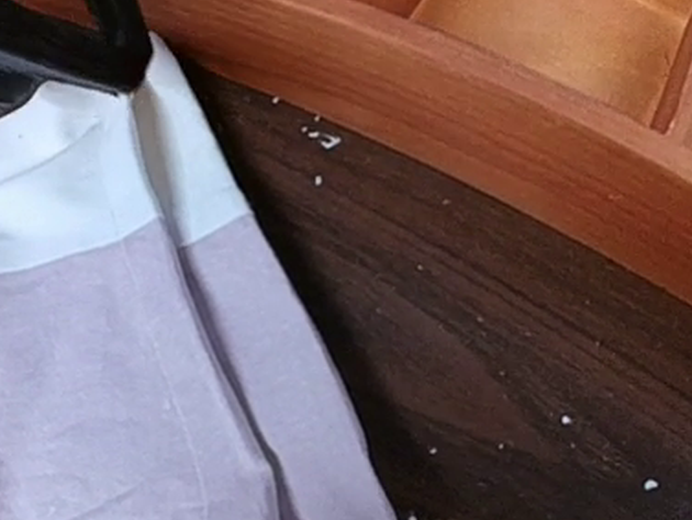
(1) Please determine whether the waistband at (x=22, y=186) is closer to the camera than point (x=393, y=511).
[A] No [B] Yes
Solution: A
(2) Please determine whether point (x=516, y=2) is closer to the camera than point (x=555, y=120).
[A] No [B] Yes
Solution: A
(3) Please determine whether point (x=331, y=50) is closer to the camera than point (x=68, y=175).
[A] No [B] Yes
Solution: B
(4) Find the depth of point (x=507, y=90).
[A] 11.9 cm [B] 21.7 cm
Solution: A
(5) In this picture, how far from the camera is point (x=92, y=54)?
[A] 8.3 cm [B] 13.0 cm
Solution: B
